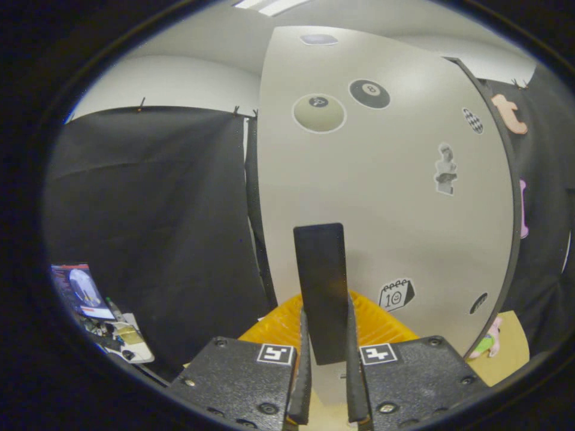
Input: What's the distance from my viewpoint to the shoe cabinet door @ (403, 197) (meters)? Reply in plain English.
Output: 0.151 m, roughly.
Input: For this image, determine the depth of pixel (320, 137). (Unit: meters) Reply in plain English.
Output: It's about 0.156 m away.
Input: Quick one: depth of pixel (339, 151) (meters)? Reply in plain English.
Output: Pixel (339, 151) sits about 0.155 m away.
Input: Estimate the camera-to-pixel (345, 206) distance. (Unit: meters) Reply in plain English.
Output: Maybe 0.153 m.
